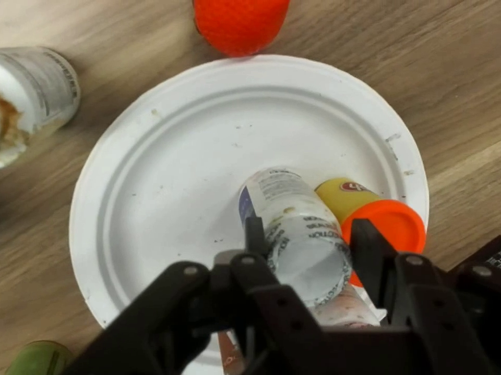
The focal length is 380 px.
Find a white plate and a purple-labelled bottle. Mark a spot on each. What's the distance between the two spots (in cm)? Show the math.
White plate: pixel (154, 182), depth ≈ 22.7 cm
Purple-labelled bottle: pixel (298, 221), depth ≈ 16.0 cm
Difference in the image plane ≈ 7.7 cm
Depth difference = 22.7 - 16.0 = 6.7 cm
Distance = √(difference in the image plane² + depth difference²) = √(7.7² + 6.7²) = 10.2 cm
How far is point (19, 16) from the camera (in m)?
0.189
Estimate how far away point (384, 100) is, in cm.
21.1
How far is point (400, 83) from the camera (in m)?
0.229
